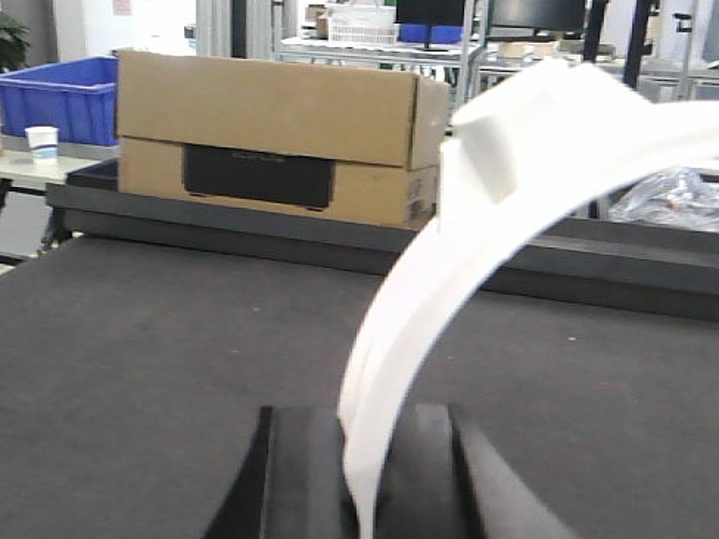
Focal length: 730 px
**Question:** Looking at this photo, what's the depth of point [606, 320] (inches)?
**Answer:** 37.4 in.

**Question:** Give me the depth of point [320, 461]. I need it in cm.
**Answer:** 9.7 cm.

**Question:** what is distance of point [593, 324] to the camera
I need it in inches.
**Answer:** 36.8 in.

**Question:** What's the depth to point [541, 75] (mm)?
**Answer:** 109 mm.

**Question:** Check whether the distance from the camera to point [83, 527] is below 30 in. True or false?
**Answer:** True.

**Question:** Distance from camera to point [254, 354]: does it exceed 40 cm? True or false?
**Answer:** True.

